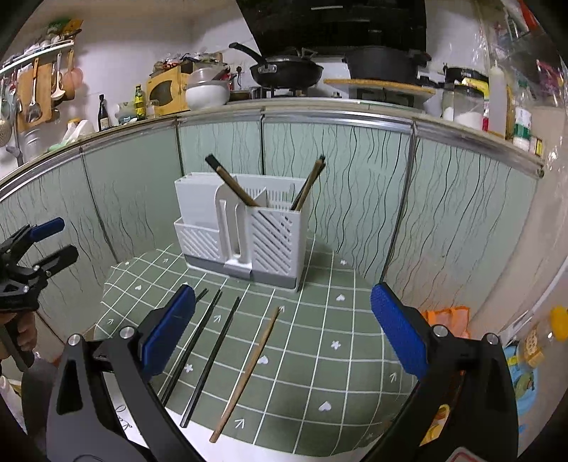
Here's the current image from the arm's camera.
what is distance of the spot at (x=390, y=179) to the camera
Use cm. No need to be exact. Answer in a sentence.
From the lens, the spot at (x=390, y=179) is about 52 cm away.

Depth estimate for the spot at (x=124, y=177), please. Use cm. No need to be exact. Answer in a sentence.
From the viewpoint of this photo, the spot at (x=124, y=177) is 66 cm away.

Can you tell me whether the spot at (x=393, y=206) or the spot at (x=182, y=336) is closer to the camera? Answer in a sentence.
Of the spot at (x=393, y=206) and the spot at (x=182, y=336), the one in front from the camera's view is the spot at (x=182, y=336).

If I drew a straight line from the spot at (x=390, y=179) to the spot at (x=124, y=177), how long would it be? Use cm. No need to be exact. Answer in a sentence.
The direct distance between the spot at (x=390, y=179) and the spot at (x=124, y=177) works out to 91 cm.

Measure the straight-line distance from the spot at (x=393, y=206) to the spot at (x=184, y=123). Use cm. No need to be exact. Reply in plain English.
Straight-line distance, the spot at (x=393, y=206) to the spot at (x=184, y=123): 85 cm.

